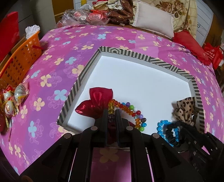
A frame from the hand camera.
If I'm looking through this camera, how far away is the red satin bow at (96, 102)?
15.3 cm

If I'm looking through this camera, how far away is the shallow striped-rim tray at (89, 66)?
19.6 cm

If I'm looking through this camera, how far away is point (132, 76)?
21.4 cm

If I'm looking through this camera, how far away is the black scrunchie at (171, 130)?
12.8 cm

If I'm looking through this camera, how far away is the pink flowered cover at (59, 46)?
30.5 cm

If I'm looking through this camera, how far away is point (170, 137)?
12.3 cm

